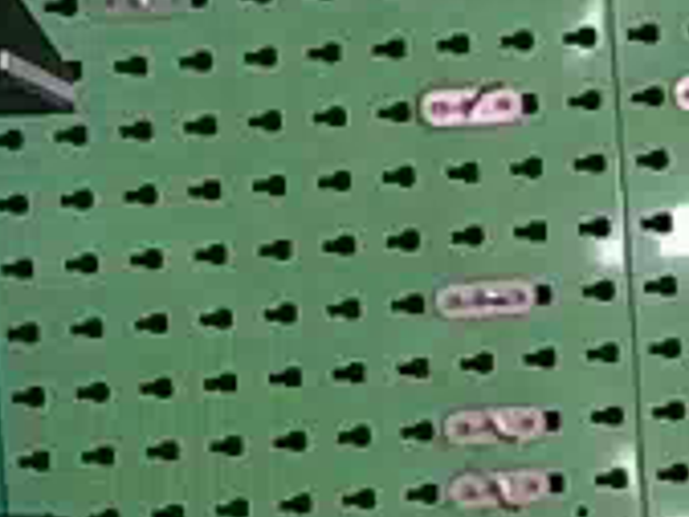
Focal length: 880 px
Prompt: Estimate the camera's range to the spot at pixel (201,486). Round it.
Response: 27 in

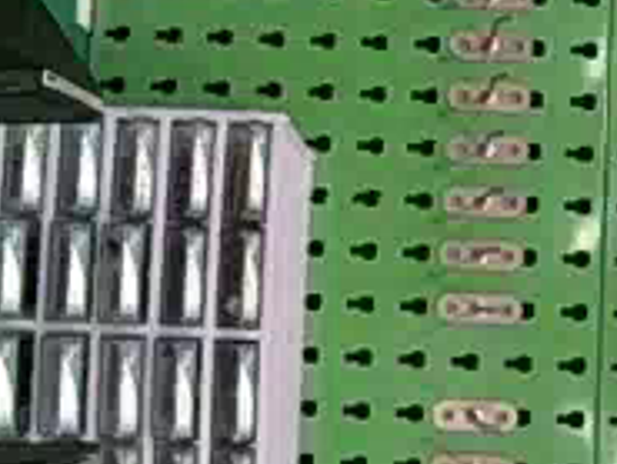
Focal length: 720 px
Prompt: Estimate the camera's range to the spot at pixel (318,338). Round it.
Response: 26 in

